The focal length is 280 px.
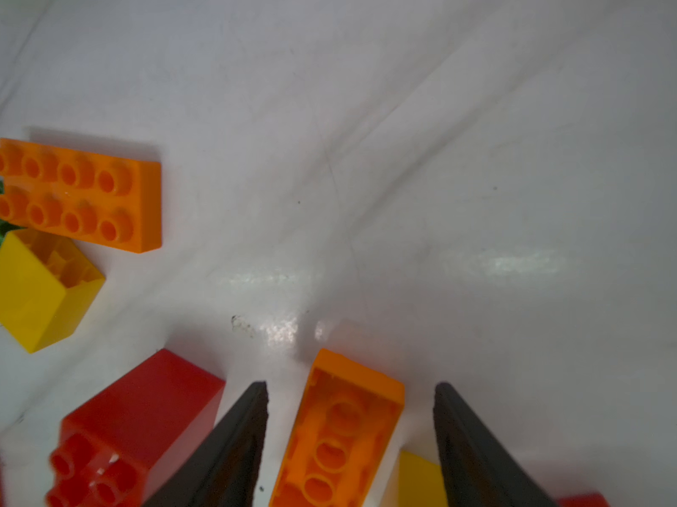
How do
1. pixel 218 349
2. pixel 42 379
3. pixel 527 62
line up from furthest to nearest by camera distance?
pixel 42 379 > pixel 218 349 > pixel 527 62

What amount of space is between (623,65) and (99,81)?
16.9 centimetres

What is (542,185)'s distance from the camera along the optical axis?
0.08 meters

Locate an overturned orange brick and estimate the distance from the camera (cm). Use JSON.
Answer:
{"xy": [345, 438], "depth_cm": 9.8}

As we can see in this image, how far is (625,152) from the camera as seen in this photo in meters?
0.07

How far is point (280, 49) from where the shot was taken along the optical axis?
0.09 m

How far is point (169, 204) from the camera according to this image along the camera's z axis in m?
0.11

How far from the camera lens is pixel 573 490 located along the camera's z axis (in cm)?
9.8

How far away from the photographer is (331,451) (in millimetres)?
101

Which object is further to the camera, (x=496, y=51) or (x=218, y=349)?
(x=218, y=349)

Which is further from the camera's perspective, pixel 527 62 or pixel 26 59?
pixel 26 59

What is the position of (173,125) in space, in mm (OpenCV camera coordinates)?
(-59, -43, 103)

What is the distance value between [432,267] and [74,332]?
0.526 ft

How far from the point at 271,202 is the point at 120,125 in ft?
0.21

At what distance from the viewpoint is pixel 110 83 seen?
10.6 cm

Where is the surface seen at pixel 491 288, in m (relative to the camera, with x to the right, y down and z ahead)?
(0.050, 0.010, 0.090)

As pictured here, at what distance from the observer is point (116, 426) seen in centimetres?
9.5

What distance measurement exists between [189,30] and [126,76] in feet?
0.10
